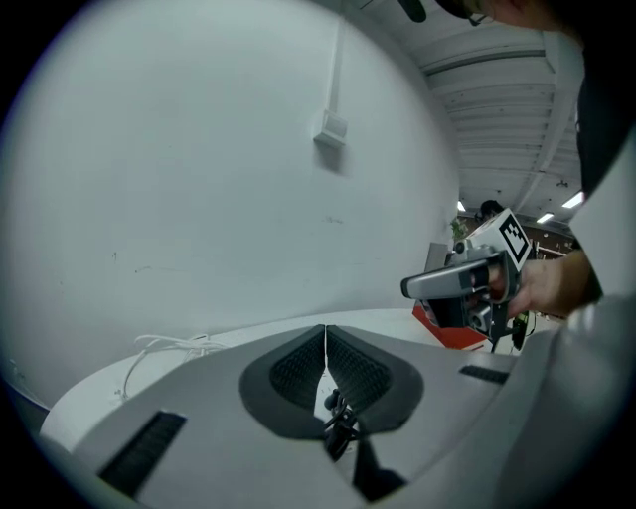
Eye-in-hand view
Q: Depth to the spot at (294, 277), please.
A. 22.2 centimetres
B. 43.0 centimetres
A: B.
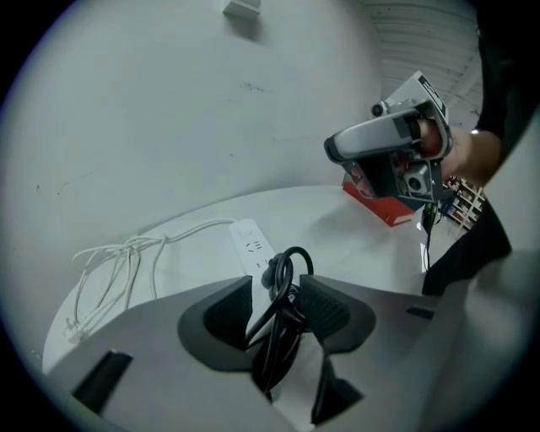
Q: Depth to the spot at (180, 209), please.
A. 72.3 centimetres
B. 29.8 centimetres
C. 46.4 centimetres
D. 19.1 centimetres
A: B.
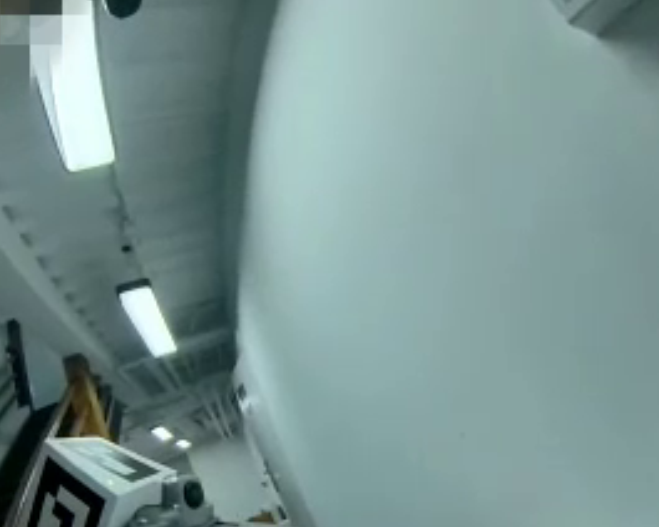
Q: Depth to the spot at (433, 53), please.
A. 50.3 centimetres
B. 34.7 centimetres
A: A.
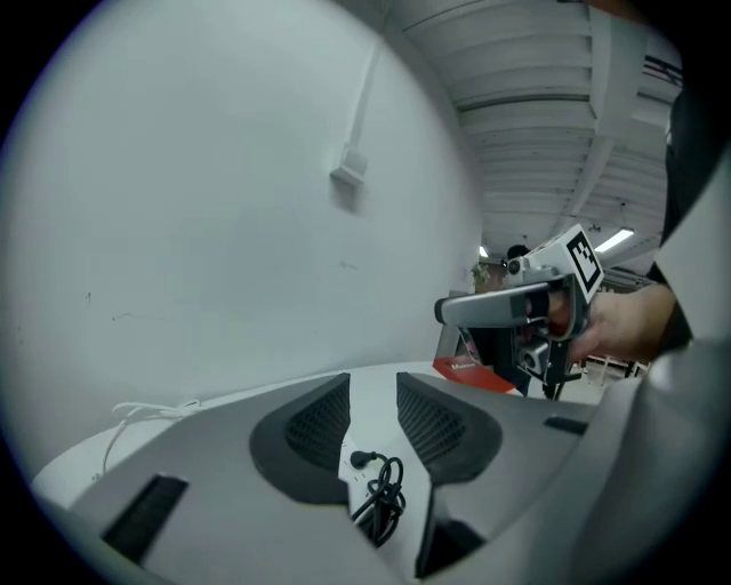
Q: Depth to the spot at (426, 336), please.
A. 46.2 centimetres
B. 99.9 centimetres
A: B.
